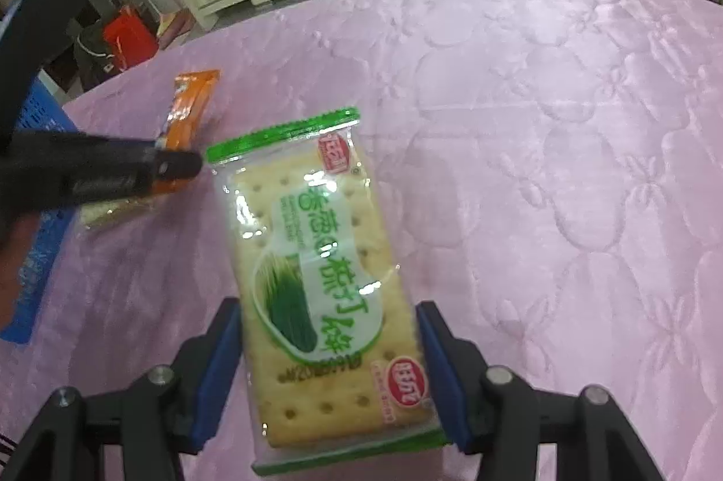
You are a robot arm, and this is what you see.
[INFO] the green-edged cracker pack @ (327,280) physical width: 52 mm.
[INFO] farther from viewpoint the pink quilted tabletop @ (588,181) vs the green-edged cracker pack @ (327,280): The pink quilted tabletop.
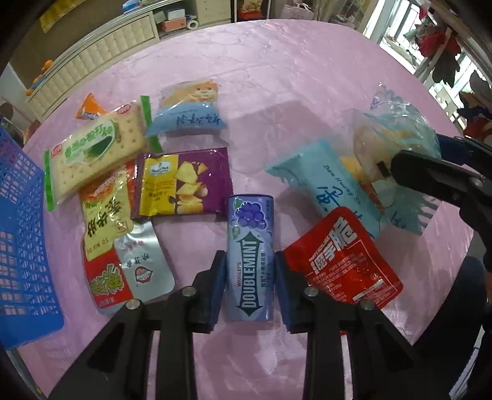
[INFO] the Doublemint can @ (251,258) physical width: 28 mm.
